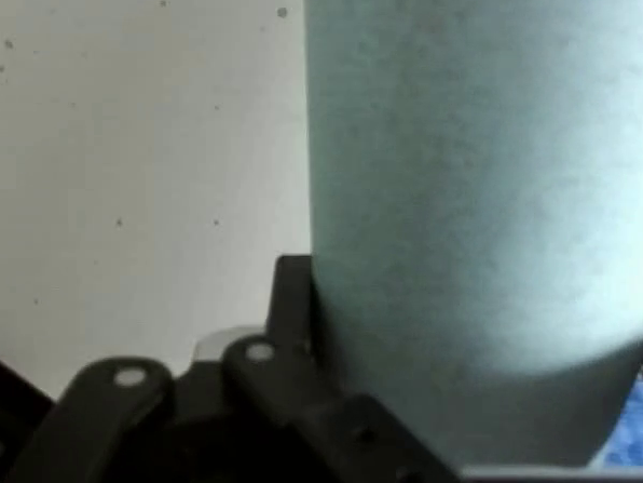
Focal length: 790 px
how far away is the cup at (500, 68) from the camera in this shot
4.0 inches
Quick check: how far is point (515, 144) from the cup at (500, 68)?
0.5 inches
camera to point (68, 444) distance pls
4.0 inches
Find the distance between point (515, 144) and the camera.
4.3 inches
Point (73, 141) — depth?
8.8 inches
Please tell me the depth of point (481, 467) as seen from the camera.
5.9 inches
does point (401, 467) sit further than 8.4 inches away from the lens
No
How far off is point (617, 364) from whoever took this picture?
5.5 inches
